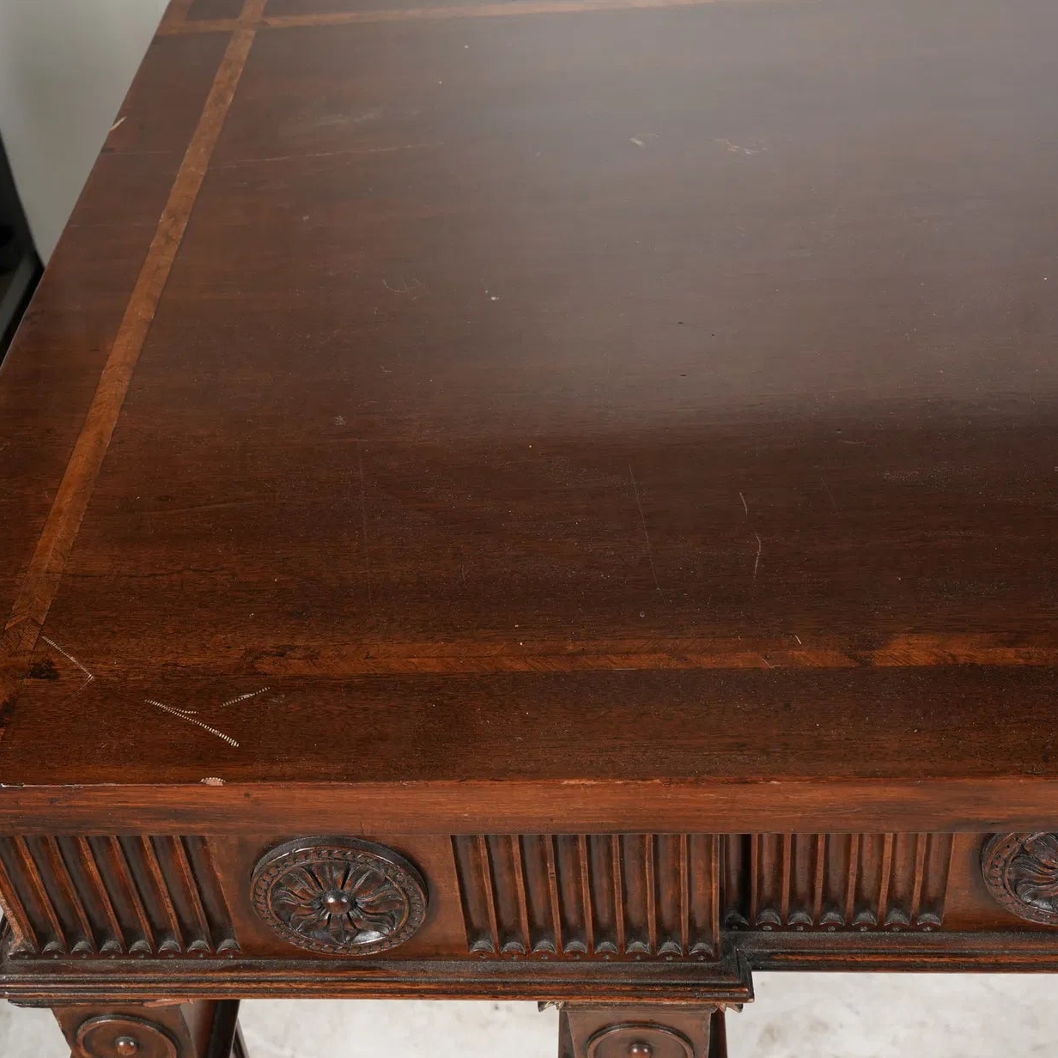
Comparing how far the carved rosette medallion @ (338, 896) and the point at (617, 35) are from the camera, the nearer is the carved rosette medallion @ (338, 896).
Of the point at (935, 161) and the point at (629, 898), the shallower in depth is the point at (629, 898).
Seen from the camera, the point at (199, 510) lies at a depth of 1.044m.
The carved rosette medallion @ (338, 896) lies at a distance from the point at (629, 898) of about 0.123m.
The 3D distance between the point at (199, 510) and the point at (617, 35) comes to 0.485m.
